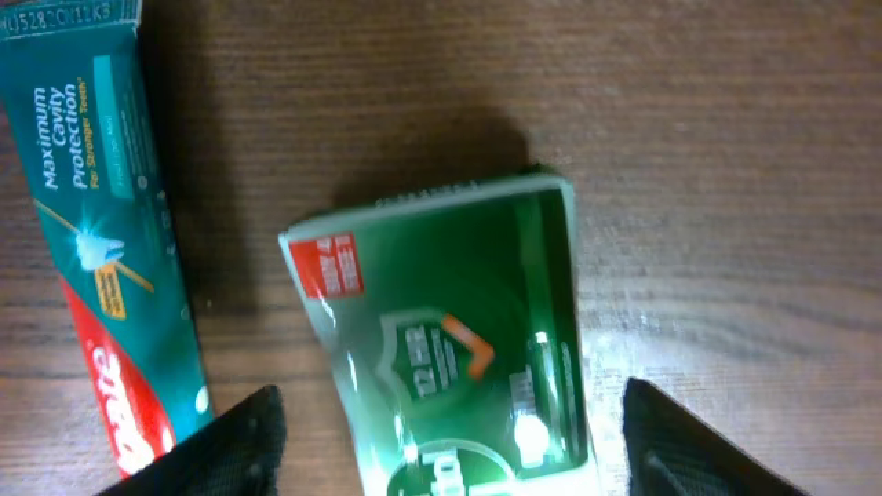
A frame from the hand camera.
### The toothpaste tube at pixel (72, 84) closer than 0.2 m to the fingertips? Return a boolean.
true

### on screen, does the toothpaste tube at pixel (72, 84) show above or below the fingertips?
above

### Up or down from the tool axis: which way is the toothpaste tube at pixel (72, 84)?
up

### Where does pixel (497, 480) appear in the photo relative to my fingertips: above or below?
below

